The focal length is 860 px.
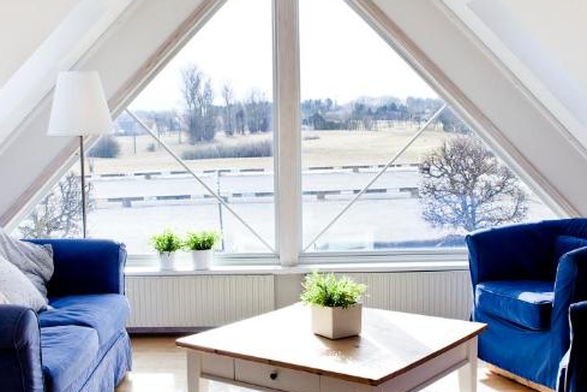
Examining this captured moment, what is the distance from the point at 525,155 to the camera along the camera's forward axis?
207 inches

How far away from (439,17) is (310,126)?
39.8 inches

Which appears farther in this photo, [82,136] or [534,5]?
[82,136]

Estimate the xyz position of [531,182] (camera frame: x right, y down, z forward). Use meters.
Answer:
(1.44, -0.08, 5.30)

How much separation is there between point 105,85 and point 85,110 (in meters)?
0.68

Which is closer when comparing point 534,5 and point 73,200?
point 534,5

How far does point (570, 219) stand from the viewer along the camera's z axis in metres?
4.66

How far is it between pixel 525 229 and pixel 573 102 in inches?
32.6

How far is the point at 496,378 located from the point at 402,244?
1.33m

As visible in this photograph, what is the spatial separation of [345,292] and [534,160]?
7.12ft

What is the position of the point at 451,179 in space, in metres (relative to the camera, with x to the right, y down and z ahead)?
(0.99, -0.10, 5.46)

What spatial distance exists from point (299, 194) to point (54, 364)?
248 cm

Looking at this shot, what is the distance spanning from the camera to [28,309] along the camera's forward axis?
2.93 metres

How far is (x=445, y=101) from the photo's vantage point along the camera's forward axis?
533 centimetres

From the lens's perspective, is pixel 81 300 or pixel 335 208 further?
pixel 335 208

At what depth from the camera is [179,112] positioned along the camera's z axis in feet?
17.6

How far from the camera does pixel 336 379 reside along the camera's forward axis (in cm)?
315

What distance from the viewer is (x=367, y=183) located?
215 inches

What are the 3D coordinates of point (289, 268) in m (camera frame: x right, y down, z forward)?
(-0.02, 0.45, 5.28)

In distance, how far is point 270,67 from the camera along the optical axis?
5.34 meters

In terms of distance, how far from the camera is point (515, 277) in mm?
4560
